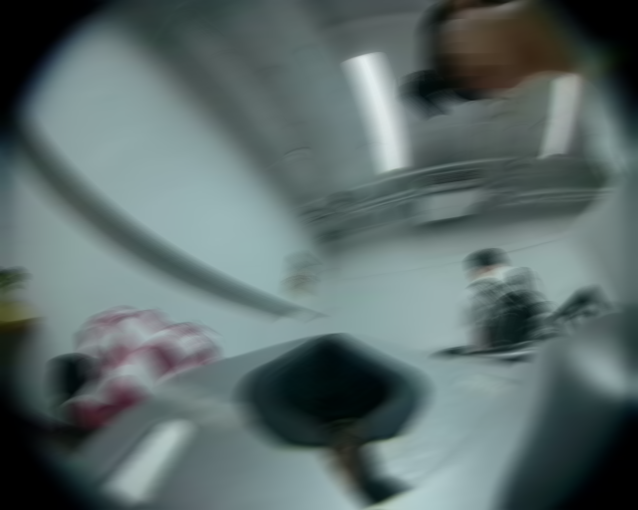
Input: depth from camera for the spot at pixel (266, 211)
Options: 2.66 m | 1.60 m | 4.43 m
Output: 1.60 m
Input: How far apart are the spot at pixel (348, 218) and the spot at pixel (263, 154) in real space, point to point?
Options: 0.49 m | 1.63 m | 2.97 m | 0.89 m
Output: 1.63 m
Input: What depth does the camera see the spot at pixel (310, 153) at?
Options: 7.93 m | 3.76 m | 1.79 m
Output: 1.79 m
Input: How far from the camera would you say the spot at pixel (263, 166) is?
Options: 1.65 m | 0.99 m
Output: 1.65 m
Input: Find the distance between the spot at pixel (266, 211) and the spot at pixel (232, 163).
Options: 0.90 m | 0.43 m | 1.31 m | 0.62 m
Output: 0.62 m
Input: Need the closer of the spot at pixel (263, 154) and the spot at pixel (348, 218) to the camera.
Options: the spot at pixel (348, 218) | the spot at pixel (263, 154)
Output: the spot at pixel (263, 154)
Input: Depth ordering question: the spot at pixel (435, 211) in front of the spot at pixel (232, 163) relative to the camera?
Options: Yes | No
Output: No
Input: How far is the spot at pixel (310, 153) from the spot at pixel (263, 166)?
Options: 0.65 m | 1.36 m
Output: 0.65 m
